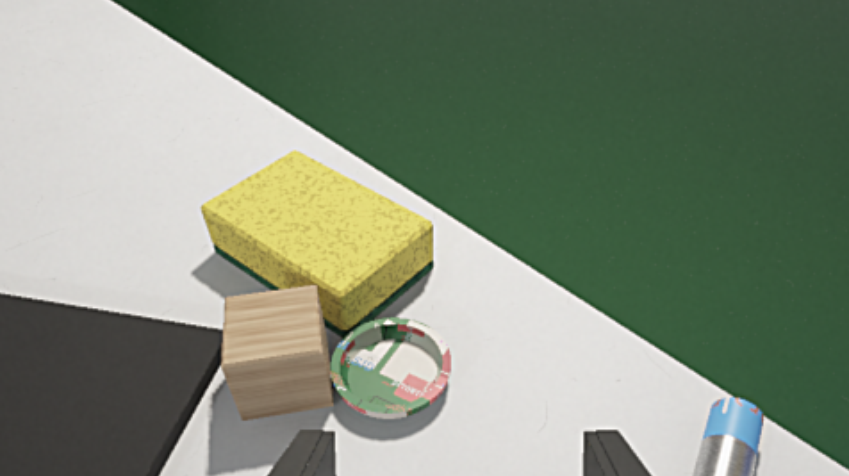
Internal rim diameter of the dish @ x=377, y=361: 0.046 meters
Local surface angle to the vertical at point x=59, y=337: 90 degrees
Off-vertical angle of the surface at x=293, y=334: 90 degrees
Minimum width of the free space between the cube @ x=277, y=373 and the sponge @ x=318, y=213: 0.005 meters
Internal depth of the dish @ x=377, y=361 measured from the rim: 0.008 meters
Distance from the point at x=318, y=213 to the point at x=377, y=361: 0.084 meters
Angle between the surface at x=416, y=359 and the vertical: 90 degrees
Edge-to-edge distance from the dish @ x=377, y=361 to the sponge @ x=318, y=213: 0.004 meters
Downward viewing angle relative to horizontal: 41 degrees
